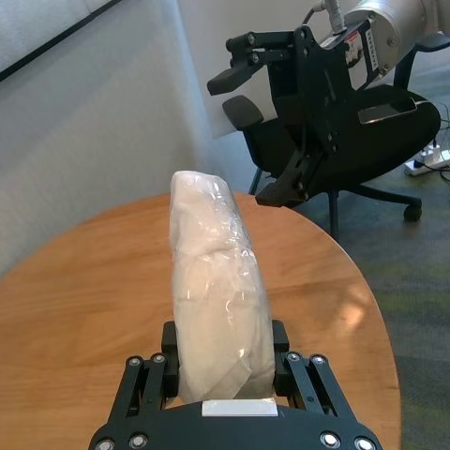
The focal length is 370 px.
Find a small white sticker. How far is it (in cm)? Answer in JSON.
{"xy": [212, 408], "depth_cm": 11.2}
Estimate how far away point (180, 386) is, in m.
0.139
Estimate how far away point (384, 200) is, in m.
1.441
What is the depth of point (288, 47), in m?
0.220
